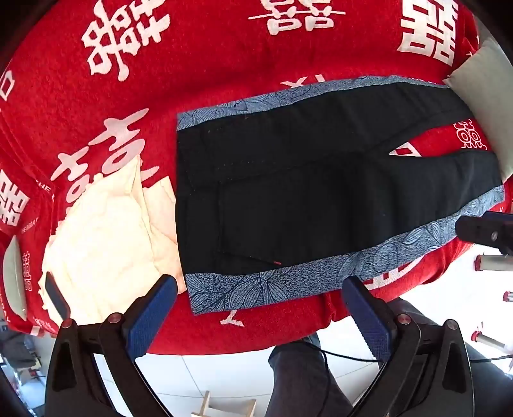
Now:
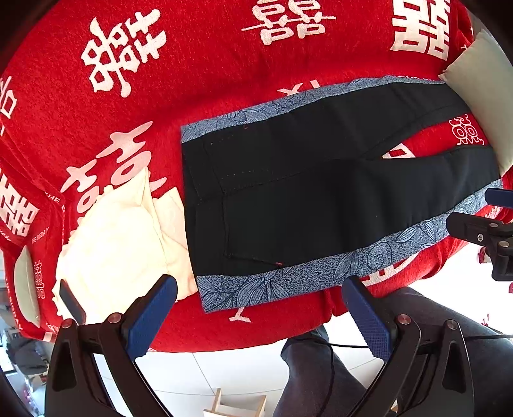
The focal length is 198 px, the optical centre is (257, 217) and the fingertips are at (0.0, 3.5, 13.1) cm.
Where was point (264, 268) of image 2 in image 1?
[261, 267]
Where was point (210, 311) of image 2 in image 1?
[199, 313]
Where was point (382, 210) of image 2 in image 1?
[390, 209]
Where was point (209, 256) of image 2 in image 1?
[201, 252]
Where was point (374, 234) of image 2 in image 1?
[381, 234]
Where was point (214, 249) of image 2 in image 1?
[206, 244]
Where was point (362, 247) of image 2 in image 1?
[368, 247]
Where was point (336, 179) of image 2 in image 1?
[341, 173]
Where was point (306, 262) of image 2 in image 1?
[307, 262]
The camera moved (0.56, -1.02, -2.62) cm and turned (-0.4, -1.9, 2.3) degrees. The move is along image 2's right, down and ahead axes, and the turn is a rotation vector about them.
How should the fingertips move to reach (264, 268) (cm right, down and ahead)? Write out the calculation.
Match in image 1: (261, 267)
Lens distortion: small
Without the rotation = (261, 267) rotated by (0.4, 1.9, -2.3) degrees = (270, 265)
Disparity in x = 270 − 264 = 6 px, too small to triangulate
Estimated depth ≈ 27.3 cm
Right of the camera ≈ 1.0 cm
Down from the camera ≈ 7.2 cm
Offset = (right, down, depth) − fingertips = (1.0, 7.2, 27.3) − (0.0, 3.5, 13.1) = (1.0, 3.7, 14.2) cm
If I closed now, would that point be between the fingertips? no
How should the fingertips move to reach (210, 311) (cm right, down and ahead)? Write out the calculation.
Match in image 1: (199, 313)
Lens distortion: too large to triangulate
Estimated depth ≈ 26.3 cm
Right of the camera ≈ -7.0 cm
Down from the camera ≈ 13.9 cm
Offset = (right, down, depth) − fingertips = (-7.0, 13.9, 26.3) − (0.0, 3.5, 13.1) = (-7.0, 10.4, 13.2) cm
If I closed now, would that point be between the fingertips? no
